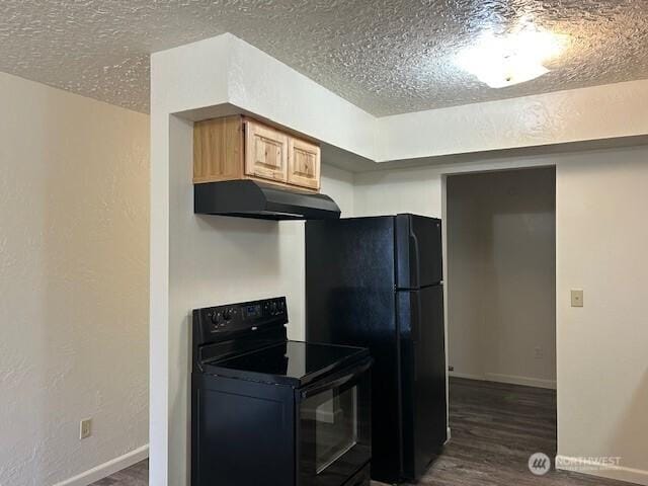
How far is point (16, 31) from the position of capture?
2.01 m

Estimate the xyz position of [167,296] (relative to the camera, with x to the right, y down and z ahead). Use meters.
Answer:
(-0.69, 0.23, 2.17)

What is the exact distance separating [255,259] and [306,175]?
21.5 inches

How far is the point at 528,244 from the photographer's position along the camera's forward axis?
508 centimetres

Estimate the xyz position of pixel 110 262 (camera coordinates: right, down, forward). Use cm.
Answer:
(-134, 12, 311)

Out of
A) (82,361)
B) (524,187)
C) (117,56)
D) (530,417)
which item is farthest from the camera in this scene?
(524,187)

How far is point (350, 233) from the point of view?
10.1 feet

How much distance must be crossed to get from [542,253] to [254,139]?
12.3ft

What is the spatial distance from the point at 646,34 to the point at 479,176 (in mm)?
3225

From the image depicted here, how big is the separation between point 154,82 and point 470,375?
4416 mm

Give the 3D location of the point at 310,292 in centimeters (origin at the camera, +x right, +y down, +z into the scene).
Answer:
(-9, 32, 324)

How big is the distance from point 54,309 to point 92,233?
0.50 m

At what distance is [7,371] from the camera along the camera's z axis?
2.54 m

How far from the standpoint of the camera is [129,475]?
3098mm

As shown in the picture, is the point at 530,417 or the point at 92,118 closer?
the point at 92,118

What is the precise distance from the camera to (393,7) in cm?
188

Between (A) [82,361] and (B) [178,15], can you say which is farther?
(A) [82,361]

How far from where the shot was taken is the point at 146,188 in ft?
11.1

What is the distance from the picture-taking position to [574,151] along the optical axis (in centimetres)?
314

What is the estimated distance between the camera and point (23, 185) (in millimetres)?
2615

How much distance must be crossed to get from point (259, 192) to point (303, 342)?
1063 millimetres

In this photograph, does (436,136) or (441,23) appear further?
(436,136)

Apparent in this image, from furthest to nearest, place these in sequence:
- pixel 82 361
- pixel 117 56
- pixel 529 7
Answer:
pixel 82 361 > pixel 117 56 > pixel 529 7
